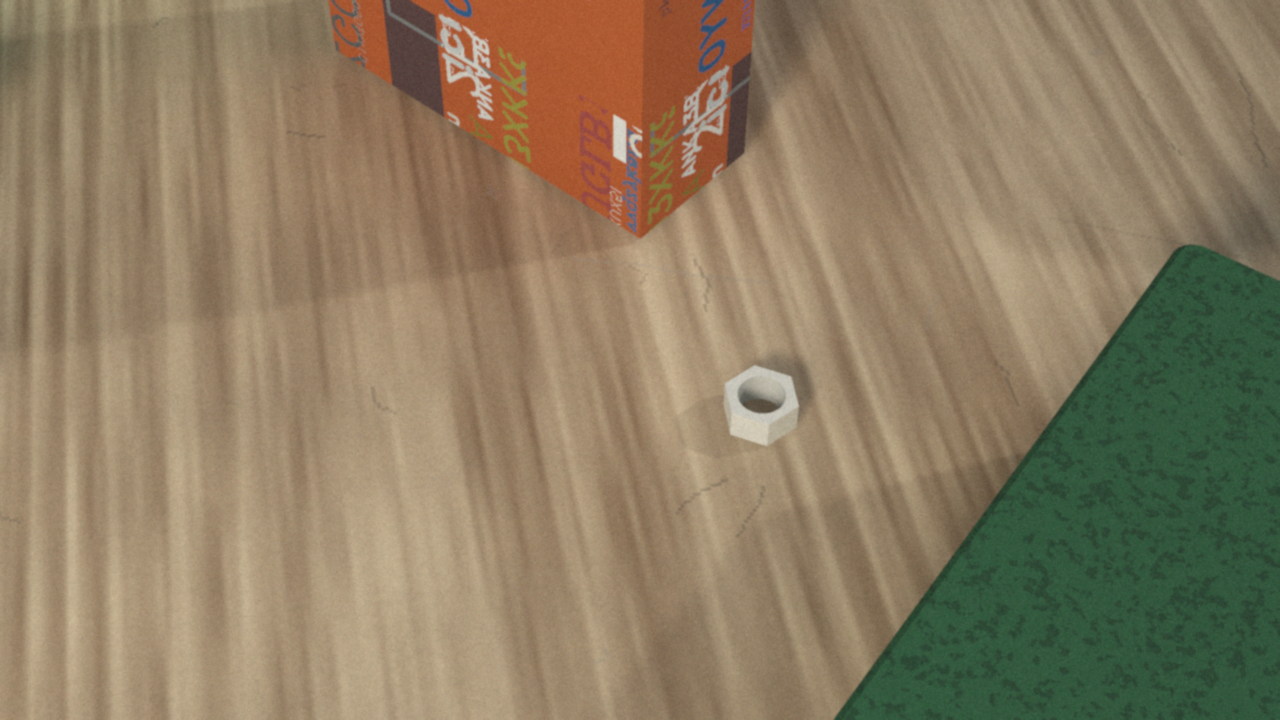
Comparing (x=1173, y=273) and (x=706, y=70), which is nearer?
(x=1173, y=273)

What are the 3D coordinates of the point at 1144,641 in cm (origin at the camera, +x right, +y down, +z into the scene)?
(5.4, 3.0, 20.1)

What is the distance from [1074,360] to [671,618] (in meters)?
0.076

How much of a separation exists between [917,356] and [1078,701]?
9.0cm

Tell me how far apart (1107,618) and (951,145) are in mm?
123

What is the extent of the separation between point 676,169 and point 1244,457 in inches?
4.15

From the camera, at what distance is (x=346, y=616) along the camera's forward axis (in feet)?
0.812

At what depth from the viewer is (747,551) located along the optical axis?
0.255 meters

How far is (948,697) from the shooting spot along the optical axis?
0.196 meters

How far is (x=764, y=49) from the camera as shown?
32.4cm

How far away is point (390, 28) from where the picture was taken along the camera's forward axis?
30.5 centimetres

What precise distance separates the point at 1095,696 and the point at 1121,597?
13mm

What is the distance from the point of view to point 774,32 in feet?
1.072

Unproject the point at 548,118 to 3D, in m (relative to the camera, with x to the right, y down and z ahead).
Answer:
(-0.014, -0.037, 0.290)

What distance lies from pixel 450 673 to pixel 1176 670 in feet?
0.303

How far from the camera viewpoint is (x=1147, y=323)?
0.231m

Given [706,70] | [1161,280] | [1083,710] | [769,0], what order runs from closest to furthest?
[1083,710] → [1161,280] → [706,70] → [769,0]

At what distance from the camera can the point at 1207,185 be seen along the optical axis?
0.993 ft

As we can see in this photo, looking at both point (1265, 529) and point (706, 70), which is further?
point (706, 70)

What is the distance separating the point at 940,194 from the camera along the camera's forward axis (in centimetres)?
30.1

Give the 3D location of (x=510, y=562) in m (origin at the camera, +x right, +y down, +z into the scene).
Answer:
(-0.017, 0.027, 0.253)

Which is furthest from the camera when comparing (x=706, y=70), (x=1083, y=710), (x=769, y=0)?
(x=769, y=0)

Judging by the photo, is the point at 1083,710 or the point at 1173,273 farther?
the point at 1173,273
